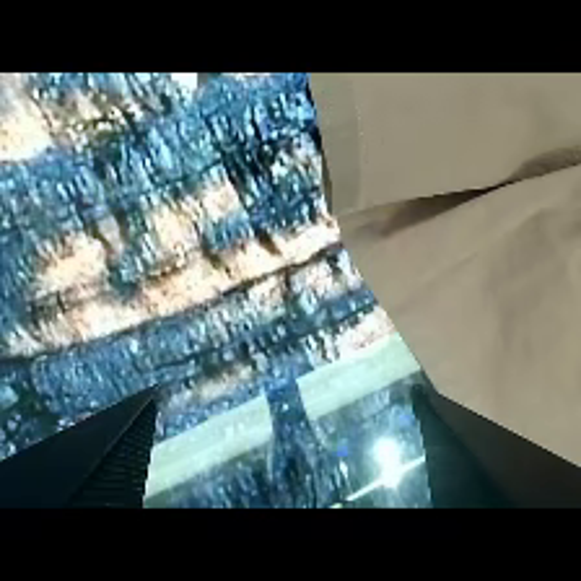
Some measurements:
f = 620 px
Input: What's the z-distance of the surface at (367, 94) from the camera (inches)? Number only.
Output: 10
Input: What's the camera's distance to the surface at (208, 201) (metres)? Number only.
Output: 0.25
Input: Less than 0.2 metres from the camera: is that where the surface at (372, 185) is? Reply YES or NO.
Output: NO.
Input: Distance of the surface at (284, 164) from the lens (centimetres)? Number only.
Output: 25
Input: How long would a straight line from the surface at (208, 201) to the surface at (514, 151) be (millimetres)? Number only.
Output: 125
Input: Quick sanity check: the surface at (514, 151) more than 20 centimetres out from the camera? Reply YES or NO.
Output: YES.
